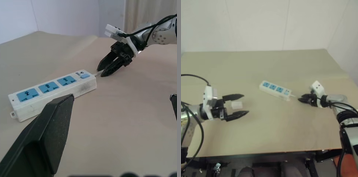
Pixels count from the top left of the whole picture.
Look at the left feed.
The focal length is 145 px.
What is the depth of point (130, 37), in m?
0.375
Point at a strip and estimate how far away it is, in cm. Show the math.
Position in the image: (50, 92)
Edges: (13, 108), (95, 80)
Apparent span = √((95 - 13)² + (108 - 80)²) = 87 px
Actual span ≈ 17.3 cm
Depth = focal length · actual span / apparent span = 145 · 17.3 / 87 = 28.8 cm
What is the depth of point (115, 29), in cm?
37.2
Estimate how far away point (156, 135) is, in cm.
23.8
